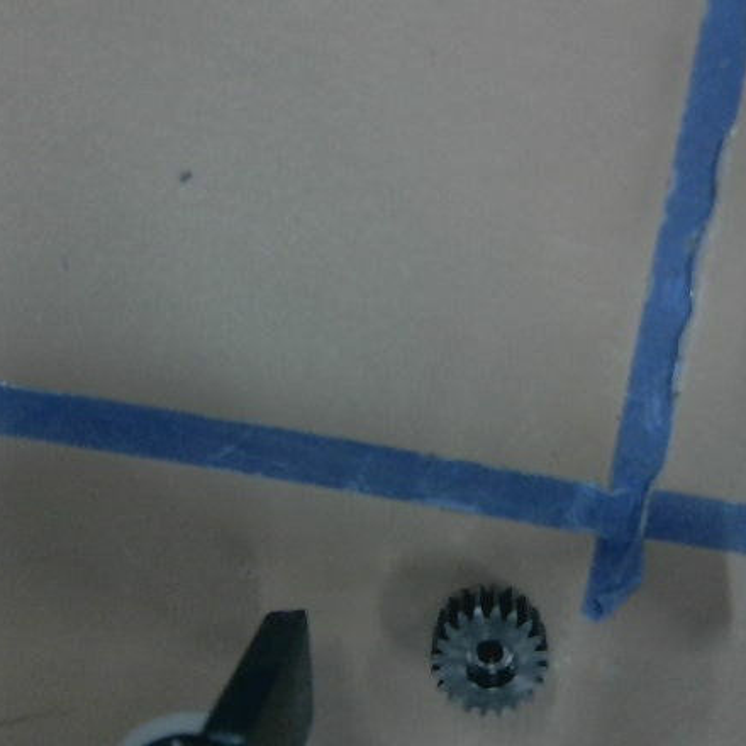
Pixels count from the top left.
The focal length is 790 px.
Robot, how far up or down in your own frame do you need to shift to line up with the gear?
Down: 0.1 centimetres
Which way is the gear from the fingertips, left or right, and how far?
Left: 1.1 centimetres
